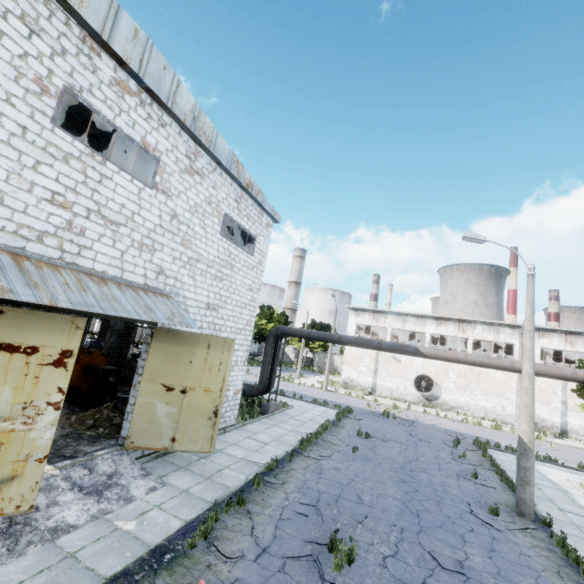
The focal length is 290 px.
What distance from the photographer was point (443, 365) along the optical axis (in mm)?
31359

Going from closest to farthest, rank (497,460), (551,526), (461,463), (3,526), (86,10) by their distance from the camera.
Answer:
(3,526) < (86,10) < (551,526) < (461,463) < (497,460)

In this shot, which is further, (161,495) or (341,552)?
(161,495)

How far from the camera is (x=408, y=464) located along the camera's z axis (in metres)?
13.2

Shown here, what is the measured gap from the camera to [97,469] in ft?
25.7

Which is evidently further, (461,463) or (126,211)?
(461,463)

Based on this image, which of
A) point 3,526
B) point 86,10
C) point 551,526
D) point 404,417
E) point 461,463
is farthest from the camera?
point 404,417

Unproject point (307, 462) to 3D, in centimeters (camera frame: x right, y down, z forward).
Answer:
(63, 669, 1148)

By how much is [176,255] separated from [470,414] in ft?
106

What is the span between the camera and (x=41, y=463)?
5.83 meters

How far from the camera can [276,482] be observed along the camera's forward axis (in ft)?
30.3

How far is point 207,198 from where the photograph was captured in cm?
1154

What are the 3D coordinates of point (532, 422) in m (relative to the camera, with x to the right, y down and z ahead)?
(8.50, 4.63, 10.32)

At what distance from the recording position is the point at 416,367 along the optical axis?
32312mm

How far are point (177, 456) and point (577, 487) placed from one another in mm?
18101

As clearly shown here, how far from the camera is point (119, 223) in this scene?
328 inches

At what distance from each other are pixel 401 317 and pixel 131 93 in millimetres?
32165

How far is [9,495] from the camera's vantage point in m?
5.54

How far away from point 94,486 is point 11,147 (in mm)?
7974

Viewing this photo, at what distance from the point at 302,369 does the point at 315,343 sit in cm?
593

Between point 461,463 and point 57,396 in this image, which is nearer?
point 57,396

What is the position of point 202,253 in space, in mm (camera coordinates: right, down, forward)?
(-3547, -1530, 11523)

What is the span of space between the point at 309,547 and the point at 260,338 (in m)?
39.7
